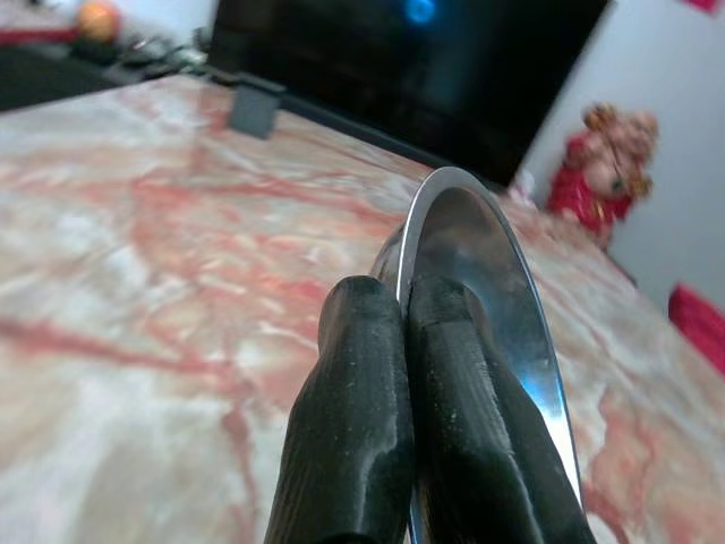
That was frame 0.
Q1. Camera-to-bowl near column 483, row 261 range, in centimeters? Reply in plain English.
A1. Its depth is about 21.2 centimetres.

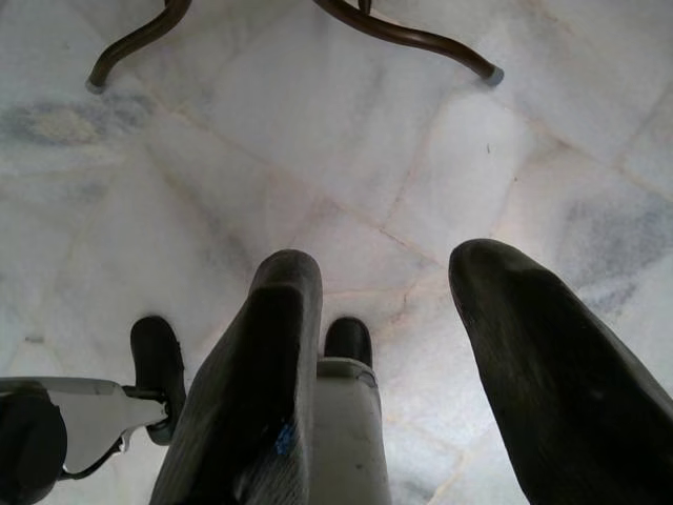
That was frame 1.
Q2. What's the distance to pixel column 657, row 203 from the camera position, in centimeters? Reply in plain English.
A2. Depth: 62.8 centimetres.

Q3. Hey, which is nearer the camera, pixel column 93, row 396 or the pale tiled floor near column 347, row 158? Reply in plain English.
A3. Pixel column 93, row 396, by the look of it.

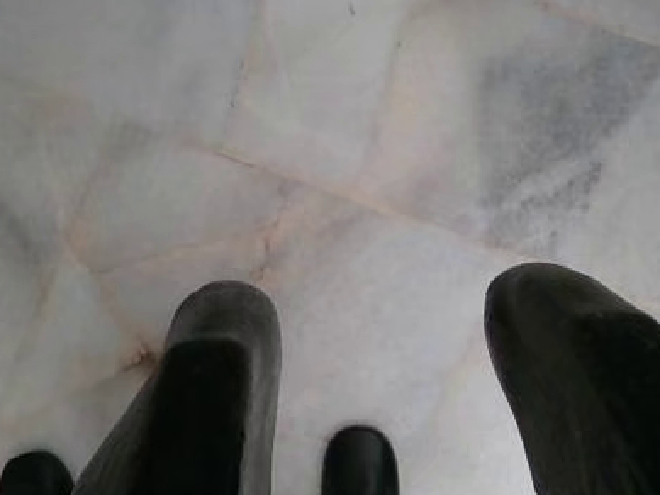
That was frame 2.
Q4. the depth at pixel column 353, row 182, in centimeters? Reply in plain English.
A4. I'd say 68.8 centimetres.

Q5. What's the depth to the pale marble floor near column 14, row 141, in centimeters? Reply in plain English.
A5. That's 69.8 centimetres.

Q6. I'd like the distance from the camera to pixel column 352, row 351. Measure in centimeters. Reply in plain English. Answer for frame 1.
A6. Close to 61.6 centimetres.

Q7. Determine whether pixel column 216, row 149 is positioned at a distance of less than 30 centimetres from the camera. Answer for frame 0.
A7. No.

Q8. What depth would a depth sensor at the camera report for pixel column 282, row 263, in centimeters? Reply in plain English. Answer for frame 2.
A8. I'd say 67.4 centimetres.

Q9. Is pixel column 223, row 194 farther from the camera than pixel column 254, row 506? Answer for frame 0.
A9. Yes.

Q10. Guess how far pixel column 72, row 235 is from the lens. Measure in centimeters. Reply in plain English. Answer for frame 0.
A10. About 33.3 centimetres from the camera.

